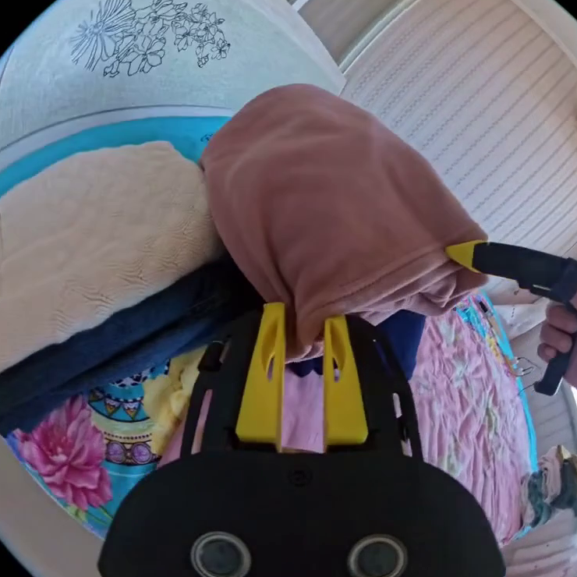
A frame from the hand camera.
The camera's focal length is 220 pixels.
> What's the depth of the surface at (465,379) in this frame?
Approximately 0.480m
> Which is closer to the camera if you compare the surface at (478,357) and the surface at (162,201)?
The surface at (162,201)
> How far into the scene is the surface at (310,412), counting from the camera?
Approximately 0.228m
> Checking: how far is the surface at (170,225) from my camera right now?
Approximately 0.218m
